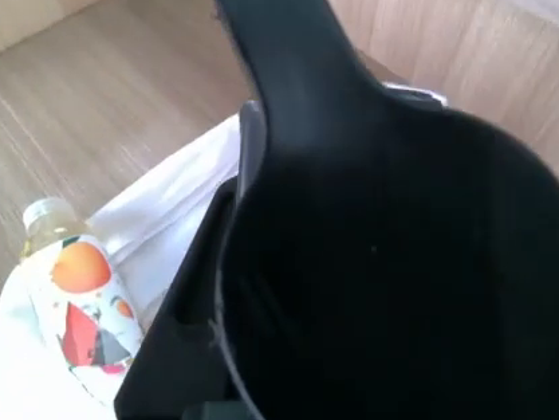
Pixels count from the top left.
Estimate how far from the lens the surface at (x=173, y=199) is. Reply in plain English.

The range from the camera to the surface at (x=173, y=199) is 14.6 inches.

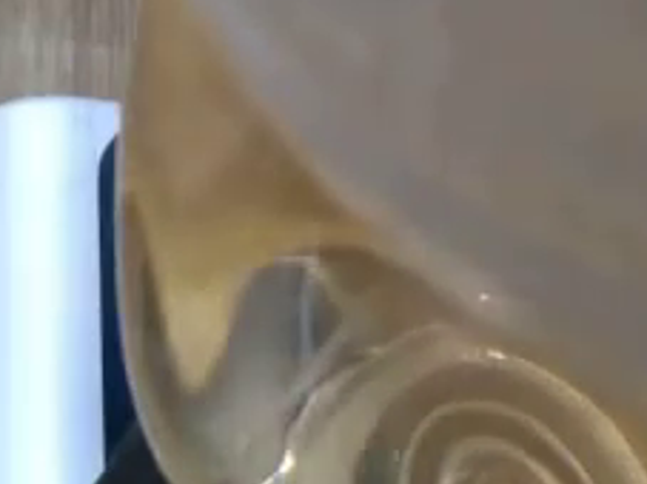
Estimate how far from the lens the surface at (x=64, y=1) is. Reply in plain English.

The range from the camera to the surface at (x=64, y=1) is 9.2 inches.

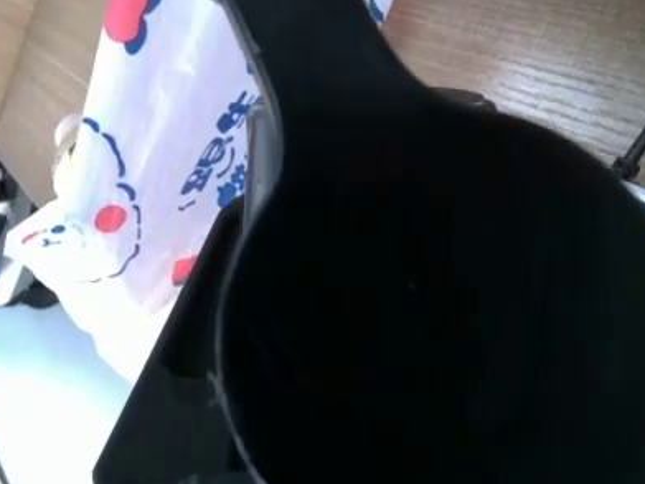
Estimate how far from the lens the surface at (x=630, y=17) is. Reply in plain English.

The range from the camera to the surface at (x=630, y=17) is 8.5 inches.

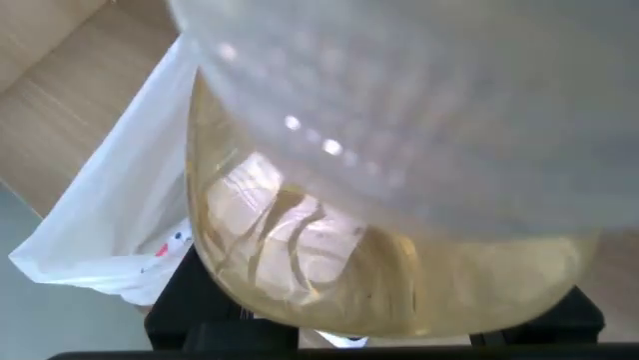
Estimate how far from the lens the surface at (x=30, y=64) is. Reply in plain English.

The range from the camera to the surface at (x=30, y=64) is 20.7 inches.

